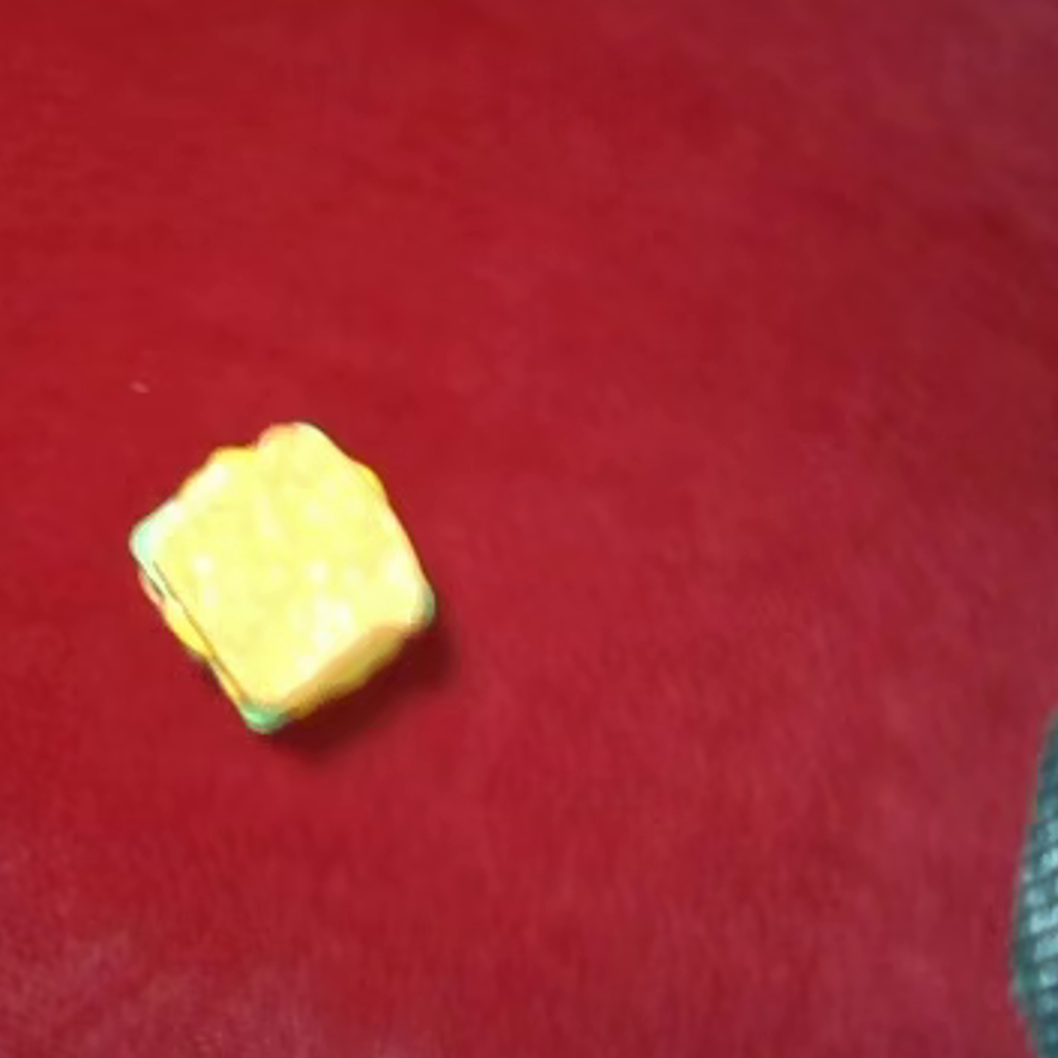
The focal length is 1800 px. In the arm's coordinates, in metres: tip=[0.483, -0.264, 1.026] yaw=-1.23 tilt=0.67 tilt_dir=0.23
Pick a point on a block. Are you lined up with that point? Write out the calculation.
Block: at (280, 564)
Going straight down, the gripper lands at: (163, 904)
Gap right in the picture ≈ 0.023 m
Gap up in the picture ≈ 0.071 m
Picture right, in the arm's axes = (cos(yaw), sin(yaw)) = (cos(-1.23), sin(-1.23)) = (0.334, -0.942)
Picture up, in the arm's axes = (-sin(yaw), cos(yaw)) = (0.942, 0.334)
Move = gap right * picture right + gap up * picture up = 0.023 * (0.334, -0.942) + 0.071 * (0.942, 0.334) = (0.075, 0.002) m
New position = tip + move = (0.483, -0.264) + (0.075, 0.002) = (0.558, -0.262) m
Distance to move = sqrt(0.075^2 + 0.002^2) = 0.075 m
Lined up (within 0.02 m)? 0.075 >= 0.02, so no
